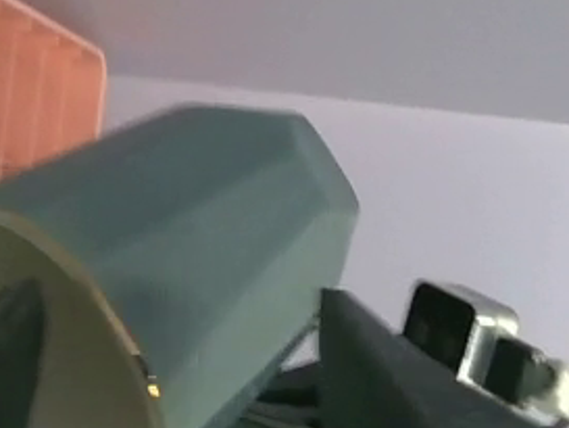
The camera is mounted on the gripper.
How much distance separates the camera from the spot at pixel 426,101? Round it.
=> 82 centimetres
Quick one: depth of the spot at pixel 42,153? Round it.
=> 71 centimetres
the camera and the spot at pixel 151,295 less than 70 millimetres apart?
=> No
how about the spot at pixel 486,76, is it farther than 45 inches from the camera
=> No
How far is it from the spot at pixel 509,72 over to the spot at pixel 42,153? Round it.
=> 41 centimetres
